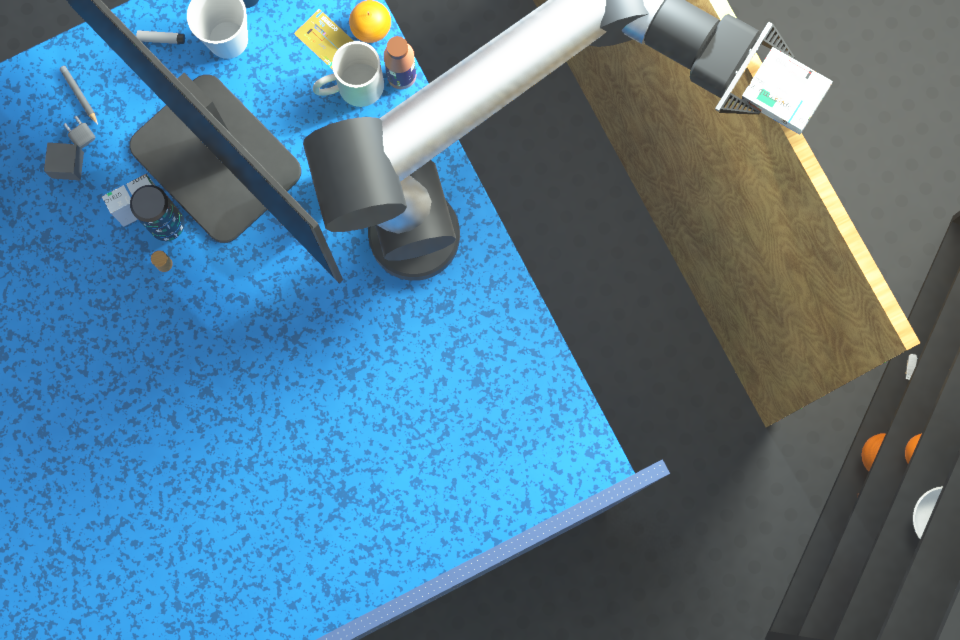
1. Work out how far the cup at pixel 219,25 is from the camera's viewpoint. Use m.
2.39 meters
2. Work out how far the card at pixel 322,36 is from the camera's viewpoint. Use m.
2.39 meters
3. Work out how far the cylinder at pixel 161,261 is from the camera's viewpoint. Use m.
2.29 meters
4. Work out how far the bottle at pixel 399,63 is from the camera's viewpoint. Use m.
2.27 meters
